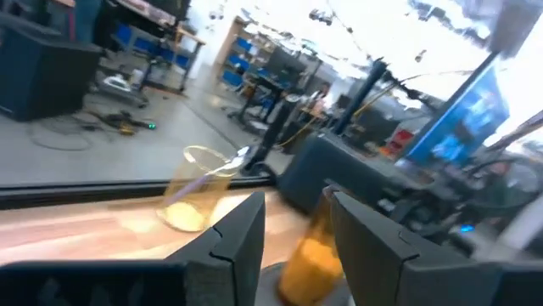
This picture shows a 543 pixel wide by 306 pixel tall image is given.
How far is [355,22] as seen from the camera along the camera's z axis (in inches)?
175.84

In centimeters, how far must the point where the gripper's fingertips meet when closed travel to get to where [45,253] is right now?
28.6

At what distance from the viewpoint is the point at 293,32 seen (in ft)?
16.90

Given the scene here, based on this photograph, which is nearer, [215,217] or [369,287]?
[369,287]

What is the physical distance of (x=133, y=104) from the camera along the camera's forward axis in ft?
10.59

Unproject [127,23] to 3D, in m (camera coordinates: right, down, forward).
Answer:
(-1.564, -1.415, 2.912)

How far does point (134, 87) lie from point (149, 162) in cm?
155.5

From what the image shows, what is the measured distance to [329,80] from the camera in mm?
4939

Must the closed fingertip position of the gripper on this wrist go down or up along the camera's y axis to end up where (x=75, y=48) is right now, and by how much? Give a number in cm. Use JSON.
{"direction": "up", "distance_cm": 81.4}

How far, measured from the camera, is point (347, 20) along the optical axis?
4.50 m

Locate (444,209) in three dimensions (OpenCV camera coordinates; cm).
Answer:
(31.1, 9.8, 49.7)

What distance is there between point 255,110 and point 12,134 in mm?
3901

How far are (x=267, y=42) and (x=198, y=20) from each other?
1344 millimetres

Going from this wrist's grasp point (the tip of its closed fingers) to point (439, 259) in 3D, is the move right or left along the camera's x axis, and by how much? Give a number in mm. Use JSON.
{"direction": "right", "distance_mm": 25}

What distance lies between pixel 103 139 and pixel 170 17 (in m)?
1.59

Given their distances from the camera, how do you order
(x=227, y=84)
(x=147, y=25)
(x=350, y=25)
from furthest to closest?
(x=227, y=84) > (x=350, y=25) > (x=147, y=25)

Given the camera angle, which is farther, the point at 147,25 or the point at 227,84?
the point at 227,84

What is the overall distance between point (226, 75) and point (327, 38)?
6.851 feet

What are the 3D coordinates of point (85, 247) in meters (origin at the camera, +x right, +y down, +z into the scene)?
(-0.200, 0.097, 0.288)

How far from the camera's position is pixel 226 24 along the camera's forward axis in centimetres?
532.0

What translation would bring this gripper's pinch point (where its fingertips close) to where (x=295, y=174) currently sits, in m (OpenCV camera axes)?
(0.040, 0.024, 0.519)

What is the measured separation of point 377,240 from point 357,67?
5187 mm

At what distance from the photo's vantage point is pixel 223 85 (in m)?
5.61

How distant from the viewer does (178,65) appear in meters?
4.97

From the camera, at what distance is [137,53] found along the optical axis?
349.1cm

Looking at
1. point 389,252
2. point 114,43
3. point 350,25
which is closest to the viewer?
point 389,252

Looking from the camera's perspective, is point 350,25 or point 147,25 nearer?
point 147,25
